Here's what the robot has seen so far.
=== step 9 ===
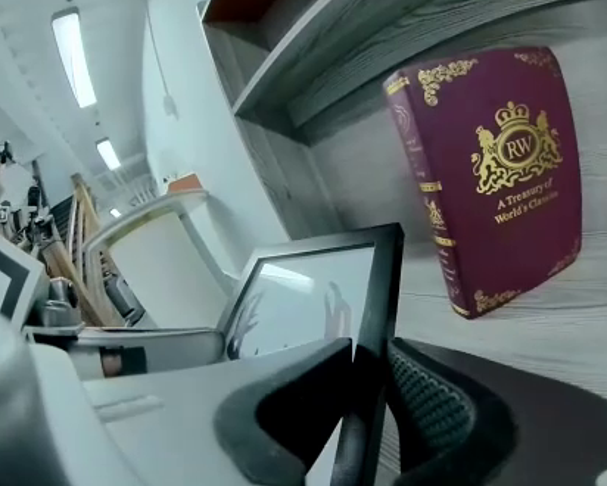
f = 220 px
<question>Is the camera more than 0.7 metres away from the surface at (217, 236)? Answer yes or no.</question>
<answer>yes</answer>
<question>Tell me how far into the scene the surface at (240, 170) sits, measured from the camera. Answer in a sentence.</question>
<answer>The depth is 0.787 metres.</answer>
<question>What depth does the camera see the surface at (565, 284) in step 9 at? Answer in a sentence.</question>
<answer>I'd estimate 0.116 metres.</answer>
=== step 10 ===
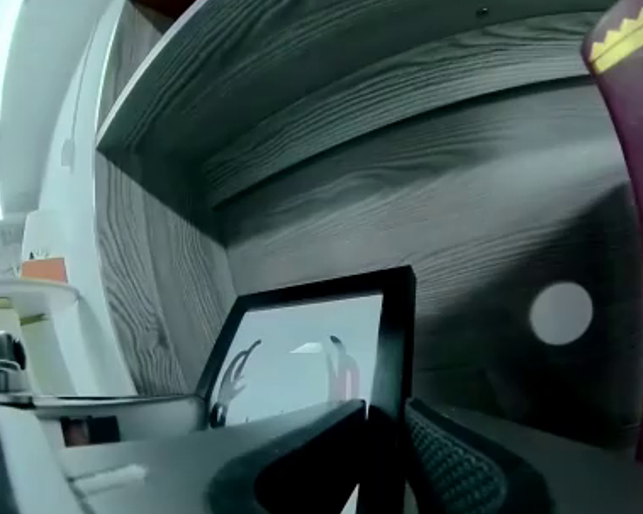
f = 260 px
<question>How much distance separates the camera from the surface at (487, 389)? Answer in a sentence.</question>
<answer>It's 0.158 metres away.</answer>
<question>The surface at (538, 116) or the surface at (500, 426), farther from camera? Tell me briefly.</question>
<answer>the surface at (538, 116)</answer>
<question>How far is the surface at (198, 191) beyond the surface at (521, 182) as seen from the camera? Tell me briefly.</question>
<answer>0.146 metres.</answer>
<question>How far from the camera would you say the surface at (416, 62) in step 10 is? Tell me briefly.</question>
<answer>Roughly 0.156 metres.</answer>
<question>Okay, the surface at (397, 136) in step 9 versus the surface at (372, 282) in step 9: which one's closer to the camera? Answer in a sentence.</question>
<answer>The surface at (372, 282) in step 9 is closer to the camera.</answer>
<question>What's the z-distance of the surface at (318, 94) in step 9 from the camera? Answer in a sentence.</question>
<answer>That's 0.352 metres.</answer>
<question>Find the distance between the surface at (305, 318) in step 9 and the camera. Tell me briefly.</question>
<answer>Around 0.142 metres.</answer>
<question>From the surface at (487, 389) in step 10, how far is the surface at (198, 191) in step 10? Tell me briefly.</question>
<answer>Straight line: 0.344 metres.</answer>
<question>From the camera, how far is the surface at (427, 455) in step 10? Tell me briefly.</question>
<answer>Maybe 0.075 metres.</answer>
